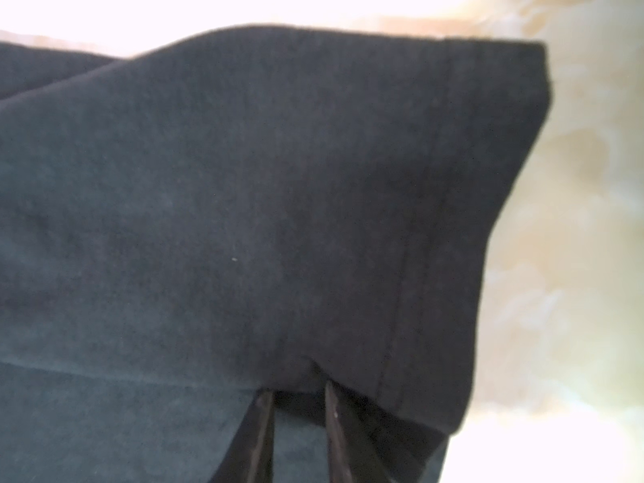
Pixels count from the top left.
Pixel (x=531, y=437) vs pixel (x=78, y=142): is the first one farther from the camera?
Yes.

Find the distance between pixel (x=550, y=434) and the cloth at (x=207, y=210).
13.3 centimeters.

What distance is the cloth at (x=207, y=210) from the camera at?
8.3 centimeters.

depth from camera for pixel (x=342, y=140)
8.1 centimeters.

